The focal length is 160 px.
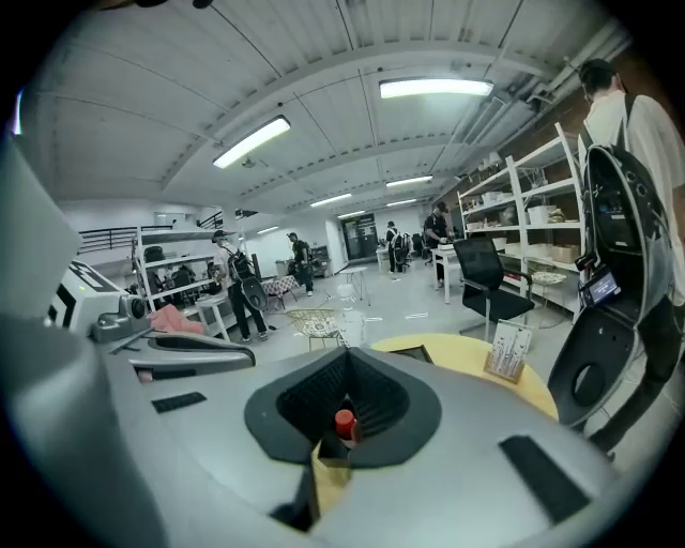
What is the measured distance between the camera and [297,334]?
222.6 cm

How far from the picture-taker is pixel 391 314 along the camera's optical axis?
2391 mm

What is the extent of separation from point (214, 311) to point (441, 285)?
12.826 feet

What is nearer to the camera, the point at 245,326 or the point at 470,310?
the point at 470,310

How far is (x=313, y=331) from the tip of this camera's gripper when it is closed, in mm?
1269

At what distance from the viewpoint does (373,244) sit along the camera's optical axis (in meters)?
5.289

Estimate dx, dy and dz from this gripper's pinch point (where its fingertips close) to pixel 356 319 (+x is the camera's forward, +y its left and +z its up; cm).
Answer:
(20.1, -2.7, -4.2)

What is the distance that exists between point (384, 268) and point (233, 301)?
4.514 m

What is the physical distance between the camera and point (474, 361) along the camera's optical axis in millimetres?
359

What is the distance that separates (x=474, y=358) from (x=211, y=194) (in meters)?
4.727

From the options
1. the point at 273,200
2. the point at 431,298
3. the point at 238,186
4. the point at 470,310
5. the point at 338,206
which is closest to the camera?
the point at 470,310

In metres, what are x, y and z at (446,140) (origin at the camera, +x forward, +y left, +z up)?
(2.266, -1.889, 2.449)

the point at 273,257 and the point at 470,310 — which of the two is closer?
the point at 470,310

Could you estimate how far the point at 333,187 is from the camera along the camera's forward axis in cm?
455.3

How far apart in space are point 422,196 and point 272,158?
440.6 cm

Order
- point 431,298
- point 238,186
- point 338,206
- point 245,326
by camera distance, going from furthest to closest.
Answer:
point 338,206
point 238,186
point 431,298
point 245,326

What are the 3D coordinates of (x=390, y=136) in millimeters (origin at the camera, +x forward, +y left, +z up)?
(2344, -776, 2390)

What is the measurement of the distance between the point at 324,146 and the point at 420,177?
2533mm

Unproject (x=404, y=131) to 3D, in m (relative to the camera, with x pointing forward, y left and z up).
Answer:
(2.183, -0.987, 2.398)

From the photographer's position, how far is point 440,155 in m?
3.003

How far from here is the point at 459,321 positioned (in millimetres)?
1709

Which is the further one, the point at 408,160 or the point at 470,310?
the point at 408,160

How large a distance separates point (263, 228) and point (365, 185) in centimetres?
378.8

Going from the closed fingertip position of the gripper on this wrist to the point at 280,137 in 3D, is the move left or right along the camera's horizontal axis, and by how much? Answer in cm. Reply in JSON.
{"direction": "left", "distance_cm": 98.9}

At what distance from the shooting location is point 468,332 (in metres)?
1.463

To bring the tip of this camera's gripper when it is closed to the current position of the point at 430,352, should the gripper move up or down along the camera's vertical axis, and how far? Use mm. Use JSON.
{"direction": "down", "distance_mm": 211}

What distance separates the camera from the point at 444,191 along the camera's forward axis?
4372 millimetres
